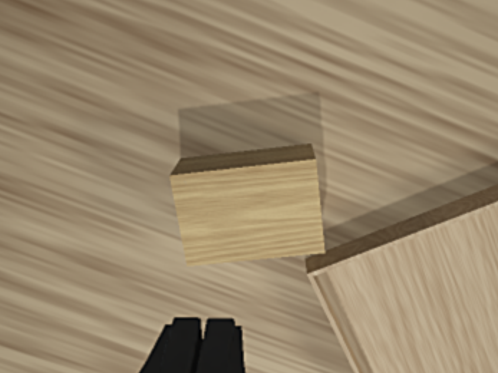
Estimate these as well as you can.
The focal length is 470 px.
gripper lateral delta to the block (mm) = right: 6
the tray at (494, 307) offset from the gripper tips along pointing direction (mm) = 108
the block depth along approach from the fingertips (mm) = 90
the tray horizontal offset from tool tip (mm) = right: 127
